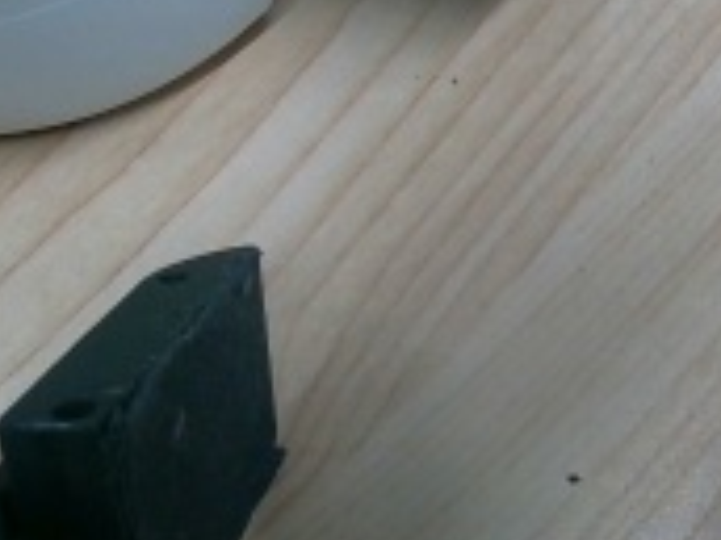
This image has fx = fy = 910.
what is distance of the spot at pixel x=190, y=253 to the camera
about 122 mm
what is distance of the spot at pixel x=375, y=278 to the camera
about 115 mm
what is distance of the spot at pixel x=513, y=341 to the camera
about 109 mm
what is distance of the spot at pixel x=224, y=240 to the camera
about 121 mm
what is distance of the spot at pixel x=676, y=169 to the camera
about 118 mm
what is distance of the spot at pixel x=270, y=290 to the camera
about 118 mm
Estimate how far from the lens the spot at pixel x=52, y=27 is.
about 116 mm
